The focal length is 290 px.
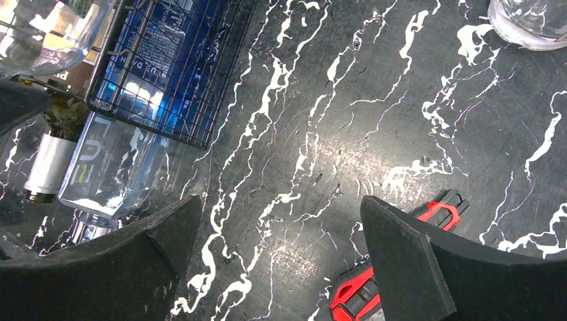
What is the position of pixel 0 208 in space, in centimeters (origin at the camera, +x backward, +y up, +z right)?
(-37.1, -5.8, -36.7)

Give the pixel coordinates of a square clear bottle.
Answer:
(114,167)

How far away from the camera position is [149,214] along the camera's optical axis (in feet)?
1.063

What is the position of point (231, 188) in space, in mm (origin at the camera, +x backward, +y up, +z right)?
(-307, -26, -55)

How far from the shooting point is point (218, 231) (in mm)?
304

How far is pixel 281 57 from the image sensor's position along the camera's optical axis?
12.28 inches

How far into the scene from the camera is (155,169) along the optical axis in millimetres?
297

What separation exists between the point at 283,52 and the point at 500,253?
284 mm

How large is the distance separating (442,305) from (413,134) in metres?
0.226

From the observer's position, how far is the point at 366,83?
0.949 feet

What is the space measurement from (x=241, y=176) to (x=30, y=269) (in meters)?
0.256

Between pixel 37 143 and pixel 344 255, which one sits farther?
pixel 37 143

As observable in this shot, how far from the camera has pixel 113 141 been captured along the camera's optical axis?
25.7cm

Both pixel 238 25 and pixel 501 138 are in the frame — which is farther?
pixel 238 25

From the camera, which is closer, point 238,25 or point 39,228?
point 238,25

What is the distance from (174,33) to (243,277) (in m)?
0.239

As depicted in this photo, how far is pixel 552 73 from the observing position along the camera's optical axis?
255 millimetres

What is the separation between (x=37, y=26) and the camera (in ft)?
0.522
